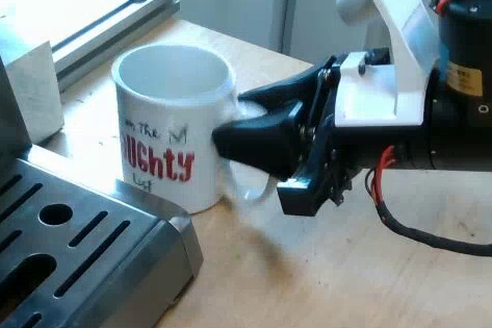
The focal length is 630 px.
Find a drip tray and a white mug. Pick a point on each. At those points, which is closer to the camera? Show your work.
Drip tray: at (53, 268), depth ≈ 35.2 cm
White mug: at (176, 89), depth ≈ 47.0 cm
Compare the depths: 35.2 < 47.0
Closer: drip tray
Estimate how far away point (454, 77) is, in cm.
30.8
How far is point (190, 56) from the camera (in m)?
0.455
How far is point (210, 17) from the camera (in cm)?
141.8
